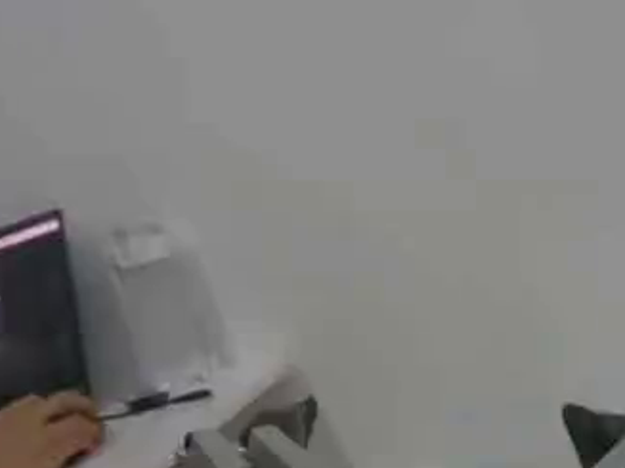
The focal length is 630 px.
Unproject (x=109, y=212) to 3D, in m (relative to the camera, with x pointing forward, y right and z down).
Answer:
(0.885, -0.262, -0.027)

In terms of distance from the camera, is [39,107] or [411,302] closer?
[411,302]

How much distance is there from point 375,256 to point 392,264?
0.02 meters

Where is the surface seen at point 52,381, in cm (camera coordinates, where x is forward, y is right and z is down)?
(87.3, -33.2, 19.3)

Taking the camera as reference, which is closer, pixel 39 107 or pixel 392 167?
pixel 392 167

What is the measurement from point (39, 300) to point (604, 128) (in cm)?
73.5

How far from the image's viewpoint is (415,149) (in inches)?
27.42

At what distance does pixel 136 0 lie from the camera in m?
0.82

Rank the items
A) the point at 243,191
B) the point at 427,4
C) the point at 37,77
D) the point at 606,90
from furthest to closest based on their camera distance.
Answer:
the point at 37,77
the point at 243,191
the point at 427,4
the point at 606,90

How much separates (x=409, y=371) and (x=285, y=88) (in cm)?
36.3

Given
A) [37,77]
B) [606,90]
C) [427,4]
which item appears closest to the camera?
[606,90]

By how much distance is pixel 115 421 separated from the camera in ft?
2.46

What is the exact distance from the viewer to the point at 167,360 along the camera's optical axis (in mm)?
827

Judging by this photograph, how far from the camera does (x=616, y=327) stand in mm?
628

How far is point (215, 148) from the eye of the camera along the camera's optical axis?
0.81m

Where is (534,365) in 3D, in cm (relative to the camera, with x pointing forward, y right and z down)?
(67.1, 24.8, 14.7)

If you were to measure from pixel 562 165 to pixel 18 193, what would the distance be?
734 millimetres

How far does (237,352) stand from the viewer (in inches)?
32.76

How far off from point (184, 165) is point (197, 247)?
105 mm

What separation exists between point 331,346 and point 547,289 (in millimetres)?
271

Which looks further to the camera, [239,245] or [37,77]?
[37,77]

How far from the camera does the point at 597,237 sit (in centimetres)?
62.5

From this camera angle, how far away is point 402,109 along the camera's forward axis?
69.7 cm
